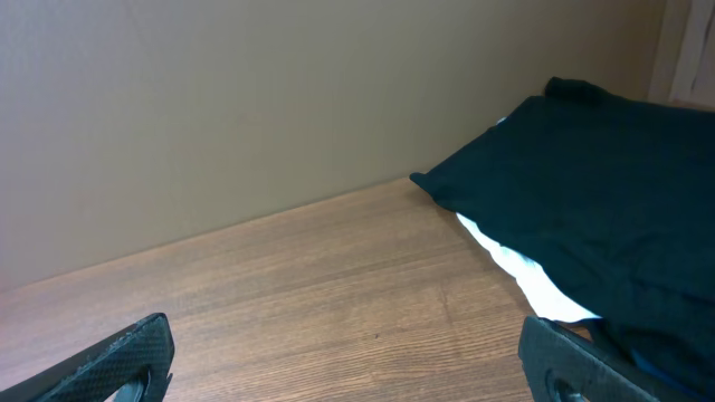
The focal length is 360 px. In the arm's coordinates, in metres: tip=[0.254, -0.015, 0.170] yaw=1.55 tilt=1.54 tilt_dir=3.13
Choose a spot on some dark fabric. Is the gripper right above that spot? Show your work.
Dark fabric: at (582, 180)
Spot straight below the gripper: below the picture
Gap right in the picture: about 0.213 m
Gap up in the picture: about 0.289 m
Picture right, in the arm's axes = (cos(yaw), sin(yaw)) = (cos(1.55), sin(1.55)) = (0.021, 1.000)
Picture up, in the arm's axes = (-sin(yaw), cos(yaw)) = (-1.000, 0.021)
Move = gap right * picture right + gap up * picture up = 0.213 * (0.021, 1.000) + 0.289 * (-1.000, 0.021) = (-0.285, 0.219) m
Target = tip + move = (0.254, -0.015) + (-0.285, 0.219) = (-0.031, 0.204) m
Length of the move = sqrt((-0.285)^2 + 0.219^2) = 0.359 m
Lined up (within 0.02 m)? 0.359 >= 0.02, so no
